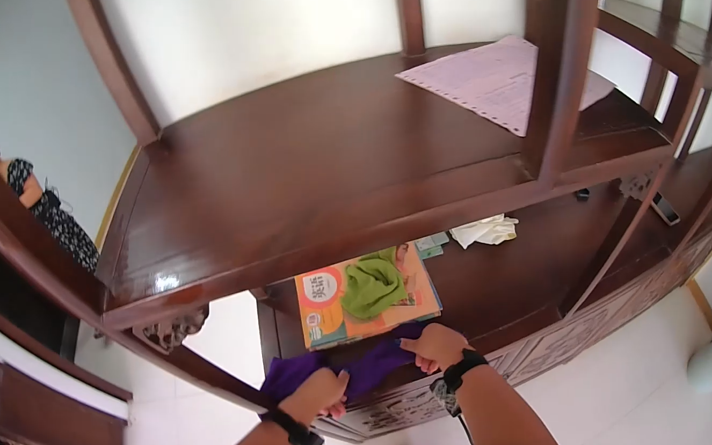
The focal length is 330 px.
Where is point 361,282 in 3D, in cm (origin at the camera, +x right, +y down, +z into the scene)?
(1.1, 11.6, 62.9)

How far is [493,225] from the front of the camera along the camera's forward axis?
66.8 centimetres

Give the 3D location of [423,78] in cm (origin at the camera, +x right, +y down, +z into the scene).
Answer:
(7.4, -16.2, 33.9)

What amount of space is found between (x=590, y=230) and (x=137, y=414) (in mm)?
2297

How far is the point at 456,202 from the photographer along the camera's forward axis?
0.701ft

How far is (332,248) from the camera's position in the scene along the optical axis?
0.215 m

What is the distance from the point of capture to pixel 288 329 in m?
0.633

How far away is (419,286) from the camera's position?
0.619 meters

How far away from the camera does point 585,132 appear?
0.818 ft

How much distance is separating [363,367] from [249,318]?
0.914 ft

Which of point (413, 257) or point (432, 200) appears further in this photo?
point (413, 257)

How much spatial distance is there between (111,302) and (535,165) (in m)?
0.336

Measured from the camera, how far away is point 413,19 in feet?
1.170

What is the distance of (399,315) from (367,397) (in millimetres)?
164

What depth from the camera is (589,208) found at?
0.715m

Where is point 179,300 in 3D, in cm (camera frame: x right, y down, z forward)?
(-13.0, 5.5, 21.2)

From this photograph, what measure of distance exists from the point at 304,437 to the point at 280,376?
154 millimetres

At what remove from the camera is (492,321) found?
0.704m

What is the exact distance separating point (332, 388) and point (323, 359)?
0.097 m
